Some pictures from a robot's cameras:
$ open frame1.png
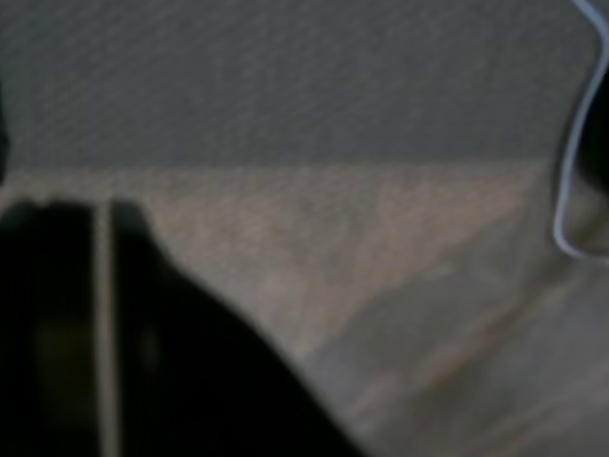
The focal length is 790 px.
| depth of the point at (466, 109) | 697 millimeters |
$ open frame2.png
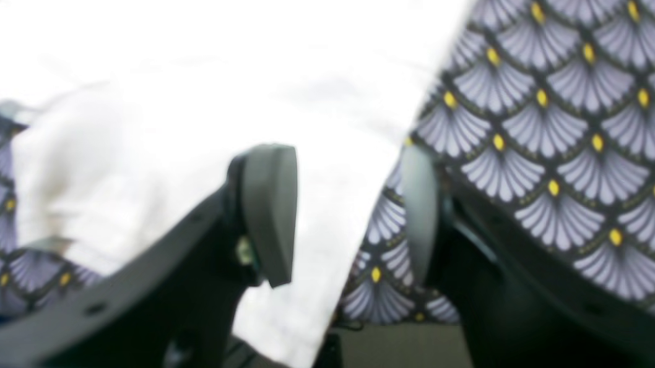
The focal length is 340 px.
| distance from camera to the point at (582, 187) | 149 millimeters |
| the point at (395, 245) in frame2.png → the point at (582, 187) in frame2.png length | 91 millimeters |
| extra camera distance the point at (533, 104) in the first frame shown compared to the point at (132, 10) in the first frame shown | 143 millimeters |
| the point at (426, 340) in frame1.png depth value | 876 millimeters |
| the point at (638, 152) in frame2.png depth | 144 millimeters |
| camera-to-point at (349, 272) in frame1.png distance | 785 millimeters |
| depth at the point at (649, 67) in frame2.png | 146 millimeters |
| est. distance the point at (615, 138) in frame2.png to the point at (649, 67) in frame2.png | 36 millimeters |
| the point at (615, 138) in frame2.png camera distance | 147 millimeters |
